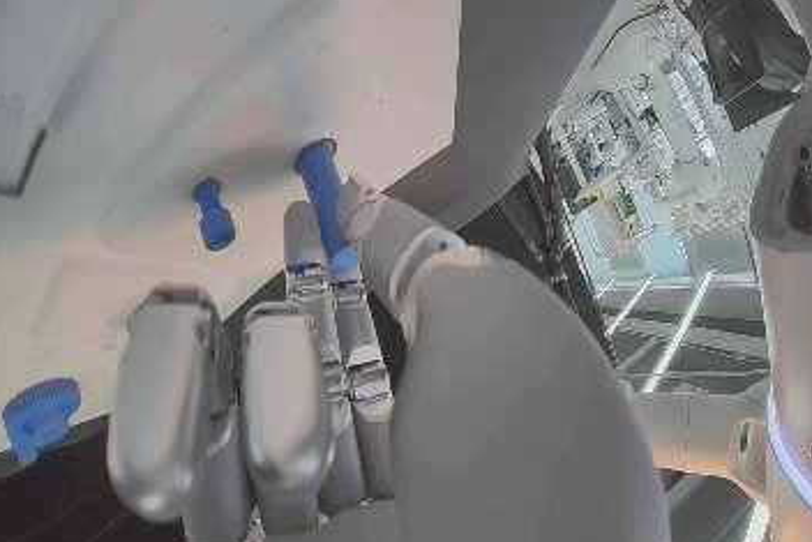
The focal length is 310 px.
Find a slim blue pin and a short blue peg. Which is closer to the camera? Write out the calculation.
Slim blue pin: at (321, 201), depth ~ 12.8 cm
Short blue peg: at (215, 211), depth ~ 10.1 cm
Depths: 10.1 < 12.8
Answer: short blue peg
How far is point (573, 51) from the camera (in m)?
0.198
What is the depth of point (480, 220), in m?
0.655
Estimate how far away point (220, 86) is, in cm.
7.5
